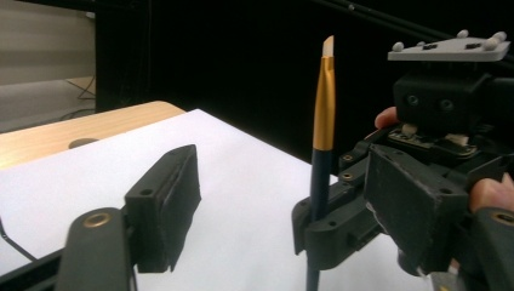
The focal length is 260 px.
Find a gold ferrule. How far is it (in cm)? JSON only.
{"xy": [325, 95], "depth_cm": 9.7}
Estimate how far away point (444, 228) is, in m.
0.069
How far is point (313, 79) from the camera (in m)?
1.120
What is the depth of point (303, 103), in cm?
116.5
